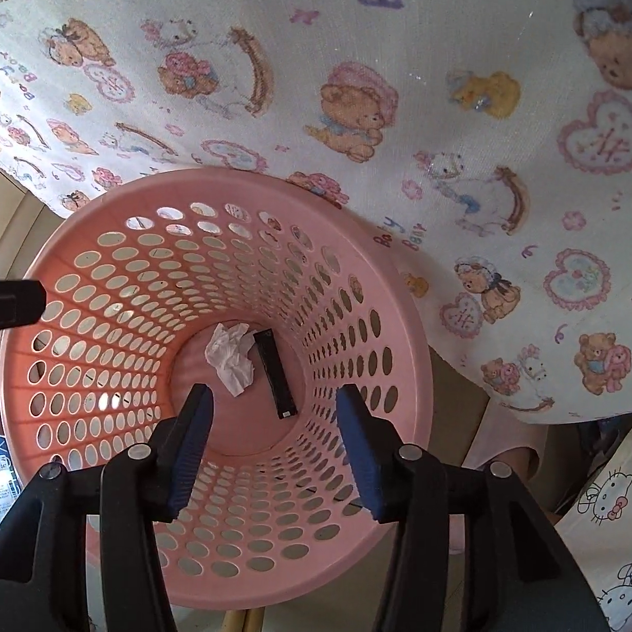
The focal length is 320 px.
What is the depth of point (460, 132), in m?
0.067
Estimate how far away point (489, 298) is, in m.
0.133
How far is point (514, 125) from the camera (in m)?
0.052
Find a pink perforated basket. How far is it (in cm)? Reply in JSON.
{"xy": [180, 252], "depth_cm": 22.8}
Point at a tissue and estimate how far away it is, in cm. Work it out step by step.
Position in the image: (225, 352)
Endpoints: (228, 390), (230, 327)
Span in pixels = √((230 − 228)² + (390 − 327)²) = 63 px
True span ≈ 7.0 cm
Depth = focal length × true span / span in pixels = 320 × 7.0 / 63 = 35.6 cm
